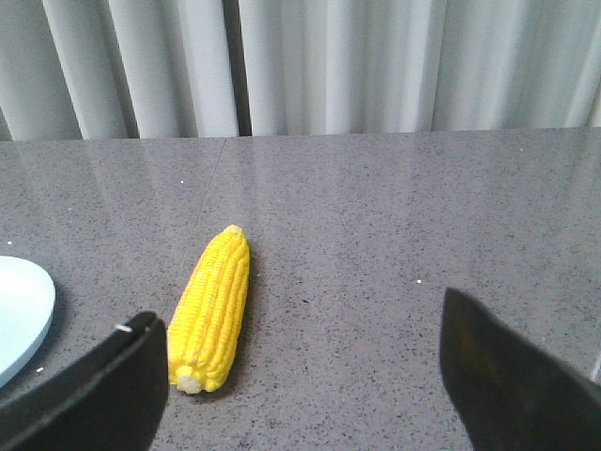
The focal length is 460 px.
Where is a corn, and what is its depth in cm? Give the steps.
Position in the image: (203, 331)
Edge pixels: (179, 302), (241, 315)
Size in pixels = √((241 − 179)² + (315 − 302)²) = 63 px
True size ≈ 4.7 cm
Depth = focal length × true size ÷ size in pixels = 460 × 4.7 ÷ 63 = 34.3 cm
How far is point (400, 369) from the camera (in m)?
0.346
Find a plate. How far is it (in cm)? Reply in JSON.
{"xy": [25, 286], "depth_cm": 42.2}
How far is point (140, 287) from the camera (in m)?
0.430
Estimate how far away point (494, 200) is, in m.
0.535
